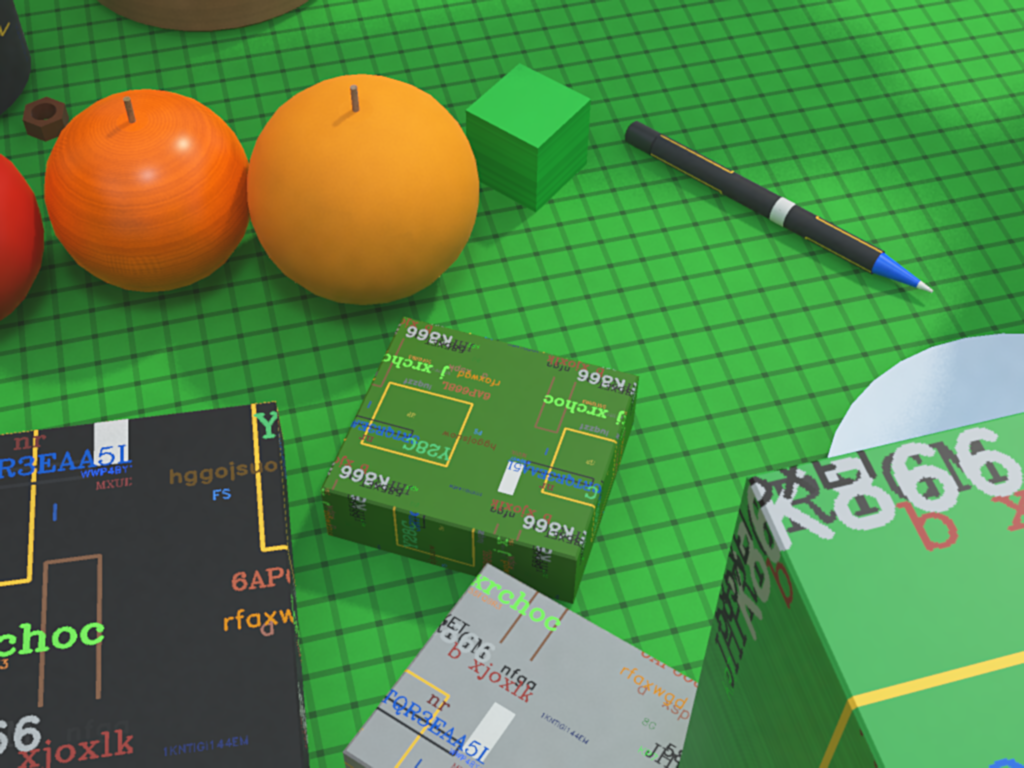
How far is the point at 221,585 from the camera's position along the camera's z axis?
0.459 m

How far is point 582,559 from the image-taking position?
47.6 cm

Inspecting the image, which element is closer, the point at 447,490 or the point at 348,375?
the point at 447,490

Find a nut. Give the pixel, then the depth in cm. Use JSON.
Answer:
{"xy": [42, 113], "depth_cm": 62.0}

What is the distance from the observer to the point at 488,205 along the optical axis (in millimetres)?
594

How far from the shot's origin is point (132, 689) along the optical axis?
437 mm

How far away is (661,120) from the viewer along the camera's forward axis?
2.050ft

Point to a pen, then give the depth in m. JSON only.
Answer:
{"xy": [769, 204], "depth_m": 0.583}

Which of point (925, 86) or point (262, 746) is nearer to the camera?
point (262, 746)

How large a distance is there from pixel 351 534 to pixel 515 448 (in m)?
0.062

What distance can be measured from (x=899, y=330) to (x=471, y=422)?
17.4 centimetres

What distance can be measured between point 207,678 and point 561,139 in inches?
9.96

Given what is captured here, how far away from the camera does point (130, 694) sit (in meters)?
0.436

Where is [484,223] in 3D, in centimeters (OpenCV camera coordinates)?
(-1.1, -6.3, 58.8)

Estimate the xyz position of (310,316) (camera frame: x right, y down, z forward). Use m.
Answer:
(-0.076, -0.025, 0.557)

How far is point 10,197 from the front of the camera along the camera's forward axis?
0.518m

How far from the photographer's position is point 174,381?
1.765ft

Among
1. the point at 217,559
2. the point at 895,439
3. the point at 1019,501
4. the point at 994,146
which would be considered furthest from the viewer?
the point at 994,146

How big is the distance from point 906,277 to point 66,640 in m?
0.328
